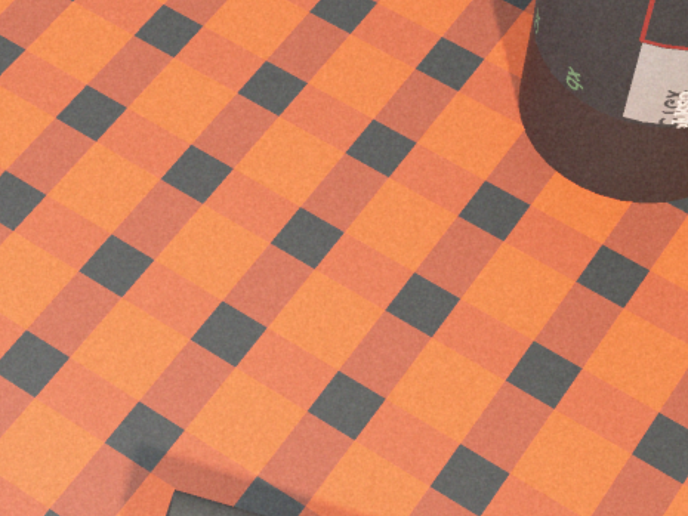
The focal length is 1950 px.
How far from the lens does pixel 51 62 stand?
0.64 m

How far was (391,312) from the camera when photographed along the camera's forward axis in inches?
23.47

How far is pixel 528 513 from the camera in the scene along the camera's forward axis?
56.2 centimetres

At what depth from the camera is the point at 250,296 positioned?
59.7 centimetres

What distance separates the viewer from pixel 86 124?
0.63 meters

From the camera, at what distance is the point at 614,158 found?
0.61 meters

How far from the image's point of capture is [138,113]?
0.63m

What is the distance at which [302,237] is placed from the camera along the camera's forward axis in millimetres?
610
